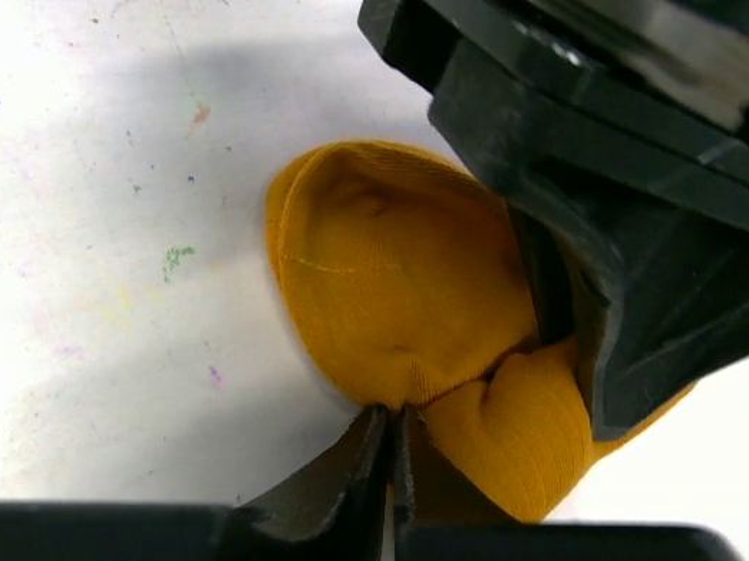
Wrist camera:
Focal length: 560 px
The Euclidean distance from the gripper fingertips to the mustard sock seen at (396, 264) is four centimetres.
